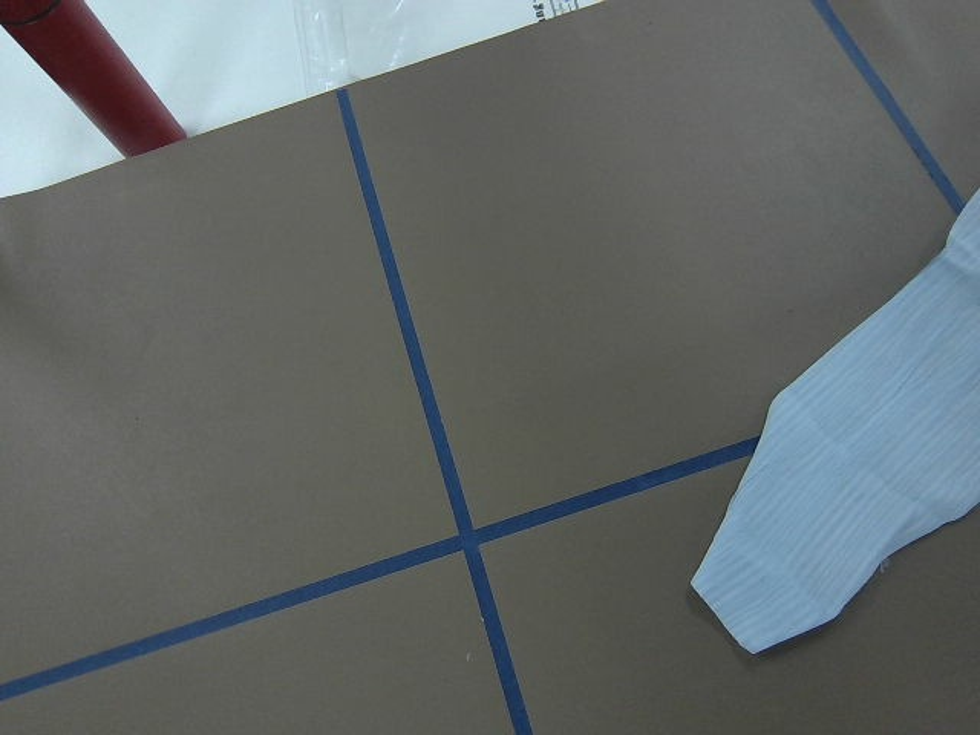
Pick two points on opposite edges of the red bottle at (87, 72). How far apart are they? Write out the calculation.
Physical size: about 6.1 cm
Endpoints: (66, 93), (117, 46)
Size in the image = sqrt((117 - 66)^2 + (93 - 46)^2) = 69 px
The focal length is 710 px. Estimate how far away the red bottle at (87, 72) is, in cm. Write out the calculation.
Distance from the camera = focal length * physical size / size in the image = 710 * 6.1 / 69 = 62.8 cm
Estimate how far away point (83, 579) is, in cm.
48.5
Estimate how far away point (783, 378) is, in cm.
47.9
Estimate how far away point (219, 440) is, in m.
0.510
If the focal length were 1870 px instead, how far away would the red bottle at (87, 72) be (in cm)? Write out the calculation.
Distance from the camera = focal length * physical size / size in the image = 1870 * 6.1 / 69 = 165.3 cm
